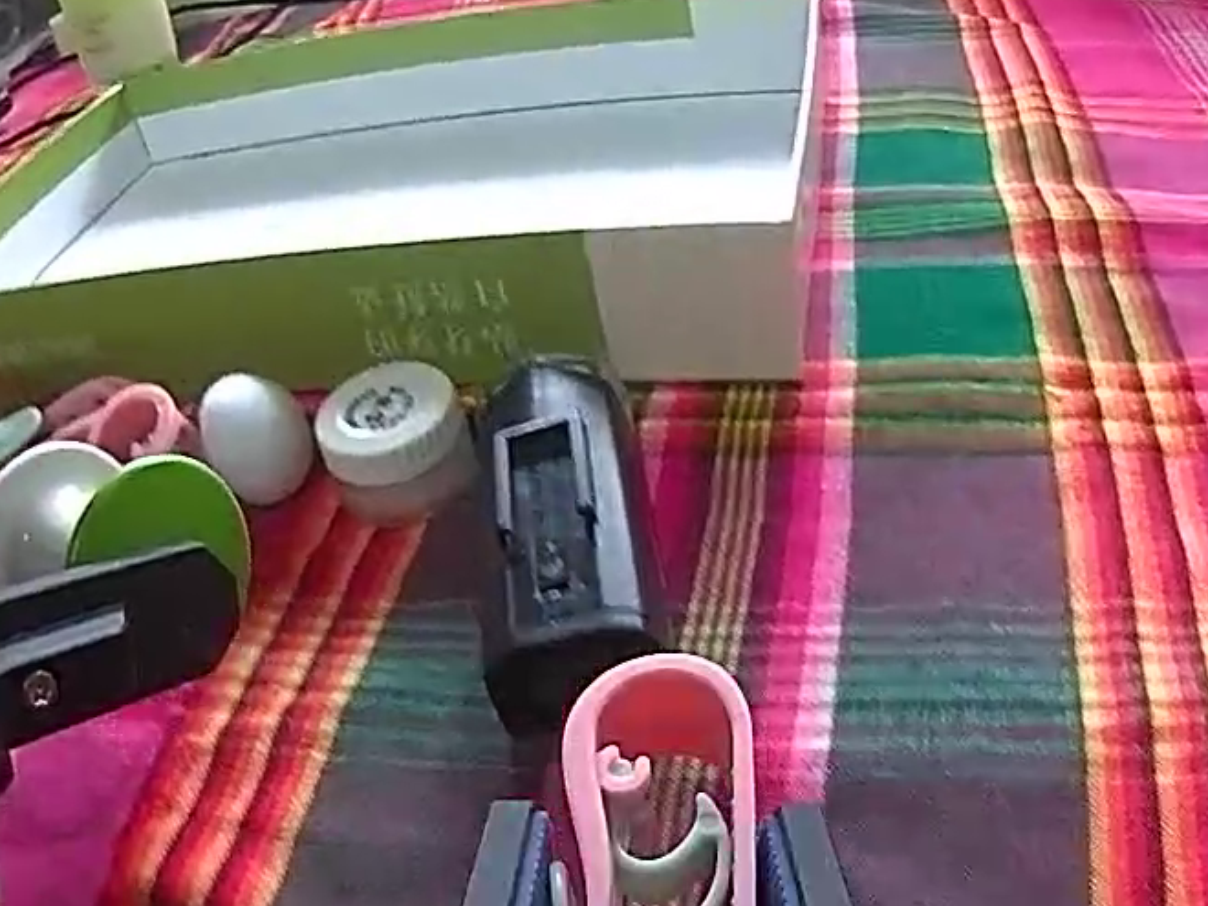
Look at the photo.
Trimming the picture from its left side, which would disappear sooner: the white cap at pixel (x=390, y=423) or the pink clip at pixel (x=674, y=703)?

The white cap.

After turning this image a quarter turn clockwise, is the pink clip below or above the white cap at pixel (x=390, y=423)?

Below.

